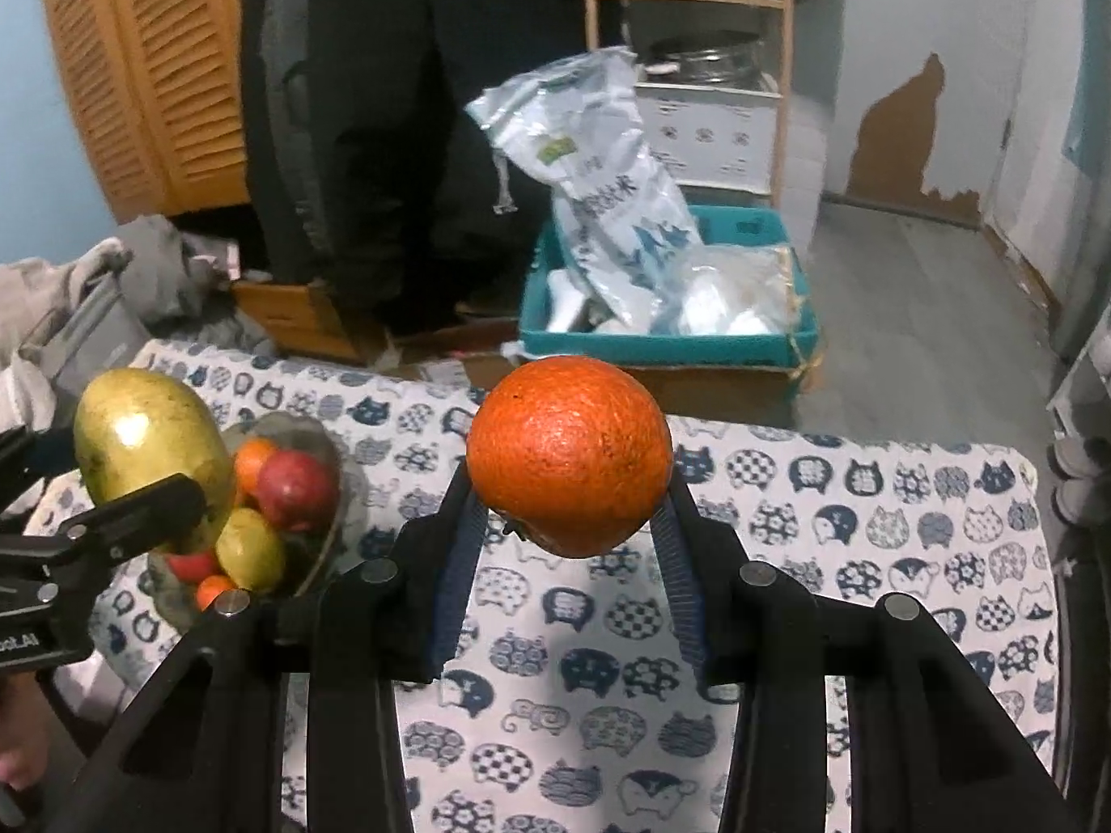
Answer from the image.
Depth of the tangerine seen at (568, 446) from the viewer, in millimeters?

It's about 90 mm away.

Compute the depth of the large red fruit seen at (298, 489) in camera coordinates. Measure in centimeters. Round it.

Around 34 cm.

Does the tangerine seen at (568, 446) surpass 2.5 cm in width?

Yes.

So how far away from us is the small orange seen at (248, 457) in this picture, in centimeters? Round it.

It's about 38 cm away.

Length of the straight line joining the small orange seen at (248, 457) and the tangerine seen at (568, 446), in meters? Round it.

About 0.41 m apart.

